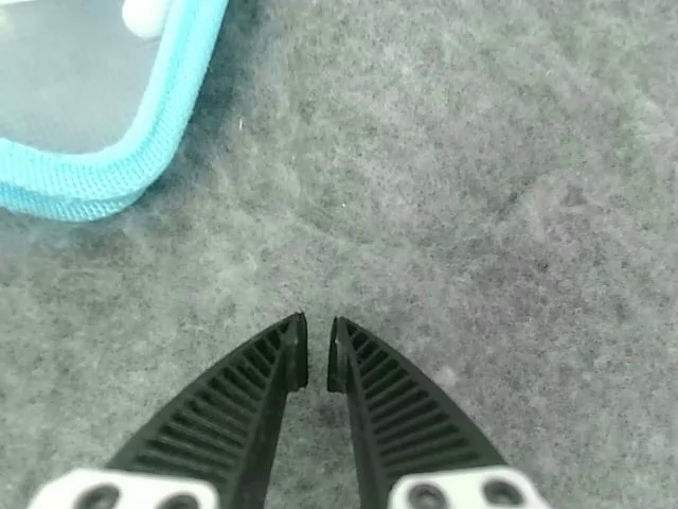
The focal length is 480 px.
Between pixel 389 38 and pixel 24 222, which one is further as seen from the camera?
pixel 389 38

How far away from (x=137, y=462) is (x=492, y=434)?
10.2cm

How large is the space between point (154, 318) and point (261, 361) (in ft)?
0.132

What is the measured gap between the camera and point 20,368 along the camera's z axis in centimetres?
12.4

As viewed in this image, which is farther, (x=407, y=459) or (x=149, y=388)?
(x=149, y=388)

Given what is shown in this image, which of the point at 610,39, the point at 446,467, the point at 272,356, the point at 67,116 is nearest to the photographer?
the point at 446,467

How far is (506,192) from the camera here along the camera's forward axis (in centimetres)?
15.3

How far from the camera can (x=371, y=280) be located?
5.59 inches

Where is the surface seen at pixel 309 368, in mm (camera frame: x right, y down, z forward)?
(-11, 32, 134)

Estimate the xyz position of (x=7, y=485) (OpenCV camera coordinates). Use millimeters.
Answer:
(-87, 59, 121)

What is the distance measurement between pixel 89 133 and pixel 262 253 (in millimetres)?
58

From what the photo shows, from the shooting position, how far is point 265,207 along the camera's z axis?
0.139 meters

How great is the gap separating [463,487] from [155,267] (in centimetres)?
9.8

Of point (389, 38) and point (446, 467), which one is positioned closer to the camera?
point (446, 467)

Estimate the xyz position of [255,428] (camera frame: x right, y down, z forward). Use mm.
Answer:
(-17, 32, 89)

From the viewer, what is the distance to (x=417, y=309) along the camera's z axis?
14.3 cm

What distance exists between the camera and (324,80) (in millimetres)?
147

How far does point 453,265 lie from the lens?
147 millimetres

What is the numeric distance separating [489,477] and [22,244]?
0.127 metres

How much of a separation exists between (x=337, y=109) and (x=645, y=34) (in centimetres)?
11.7

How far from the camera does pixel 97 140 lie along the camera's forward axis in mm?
134

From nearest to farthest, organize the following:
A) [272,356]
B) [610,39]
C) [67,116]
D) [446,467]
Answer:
[446,467] < [272,356] < [67,116] < [610,39]

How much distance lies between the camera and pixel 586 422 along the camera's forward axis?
14.9 cm
